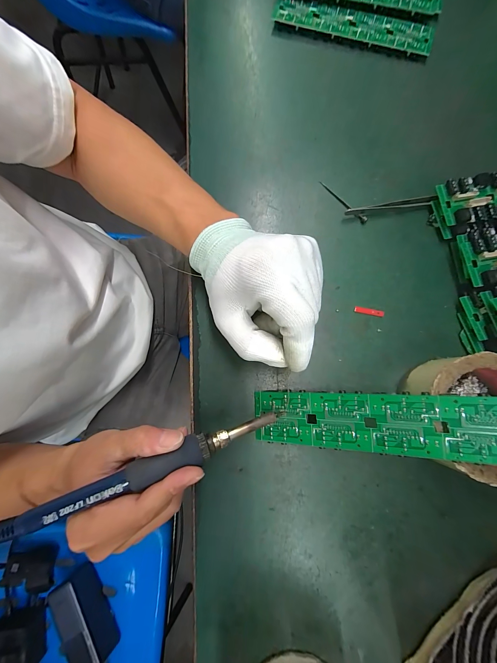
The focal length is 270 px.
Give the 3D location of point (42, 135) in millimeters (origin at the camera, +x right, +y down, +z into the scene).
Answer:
(-170, -161, 219)

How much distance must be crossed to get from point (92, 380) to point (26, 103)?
10.76 inches

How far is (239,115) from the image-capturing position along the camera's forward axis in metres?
0.296

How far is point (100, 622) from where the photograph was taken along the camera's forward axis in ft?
1.458

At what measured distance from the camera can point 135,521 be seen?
17.0 centimetres

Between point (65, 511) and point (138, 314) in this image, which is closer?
point (65, 511)

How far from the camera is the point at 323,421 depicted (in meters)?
0.210

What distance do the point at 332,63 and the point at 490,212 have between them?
0.245 metres

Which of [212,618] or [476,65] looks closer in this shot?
[212,618]

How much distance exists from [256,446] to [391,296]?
0.187 metres

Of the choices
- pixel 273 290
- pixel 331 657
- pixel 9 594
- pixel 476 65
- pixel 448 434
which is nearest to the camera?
pixel 273 290

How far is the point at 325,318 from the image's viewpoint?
0.252 m

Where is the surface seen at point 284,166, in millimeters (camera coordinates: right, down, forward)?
(39, -177, 286)

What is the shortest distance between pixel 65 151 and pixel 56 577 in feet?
2.171

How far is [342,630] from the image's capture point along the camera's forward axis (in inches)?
8.12

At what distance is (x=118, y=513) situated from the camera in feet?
0.559

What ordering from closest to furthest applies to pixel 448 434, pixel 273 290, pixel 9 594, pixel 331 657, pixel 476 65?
pixel 273 290
pixel 448 434
pixel 331 657
pixel 476 65
pixel 9 594

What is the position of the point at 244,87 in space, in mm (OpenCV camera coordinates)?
(-4, -275, 300)

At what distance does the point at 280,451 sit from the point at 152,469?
0.107 metres

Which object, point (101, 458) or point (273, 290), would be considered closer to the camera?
point (273, 290)

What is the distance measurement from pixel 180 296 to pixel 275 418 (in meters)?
0.306

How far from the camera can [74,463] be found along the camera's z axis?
0.208 meters

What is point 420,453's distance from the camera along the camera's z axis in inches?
7.17
